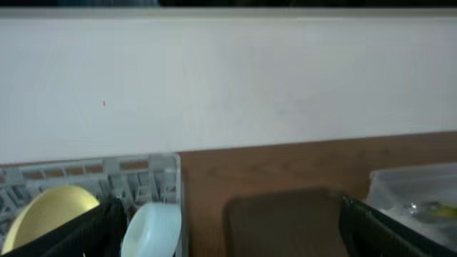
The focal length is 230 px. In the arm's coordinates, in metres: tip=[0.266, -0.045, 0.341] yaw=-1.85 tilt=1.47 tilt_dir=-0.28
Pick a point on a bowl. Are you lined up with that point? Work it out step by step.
Bowl: pixel (154, 228)
Where the gripper would land if lowered straight down: below the image
Error right in the image ≈ -0.103 m
Error up in the image ≈ 0.148 m
Image right, in the arm's axes = (cos(yaw), sin(yaw)) = (cos(-1.85), sin(-1.85)) = (-0.276, -0.961)
Image up, in the arm's axes = (-sin(yaw), cos(yaw)) = (0.961, -0.276)
Move = error right · image right + error up · image up = -0.103 · (-0.276, -0.961) + 0.148 · (0.961, -0.276) = (0.171, 0.058) m
Target = tip + move = (0.266, -0.045) + (0.171, 0.058) = (0.437, 0.013) m
Distance to move = √(0.171² + 0.058²) = 0.181 m
Lined up (within 0.02 m)? 0.181 ≥ 0.02, so no
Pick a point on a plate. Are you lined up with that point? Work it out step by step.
Plate: pixel (46, 218)
Where the gripper would land if lowered straight down: below the image
Error right in the image ≈ -0.245 m
Error up in the image ≈ 0.141 m
Image right, in the arm's axes = (cos(yaw), sin(yaw)) = (cos(-1.85), sin(-1.85)) = (-0.276, -0.961)
Image up, in the arm's axes = (-sin(yaw), cos(yaw)) = (0.961, -0.276)
Move = error right · image right + error up · image up = -0.245 · (-0.276, -0.961) + 0.141 · (0.961, -0.276) = (0.203, 0.197) m
Target = tip + move = (0.266, -0.045) + (0.203, 0.197) = (0.469, 0.152) m
Distance to move = √(0.203² + 0.197²) = 0.283 m
Lined up (within 0.02 m)? 0.283 ≥ 0.02, so no
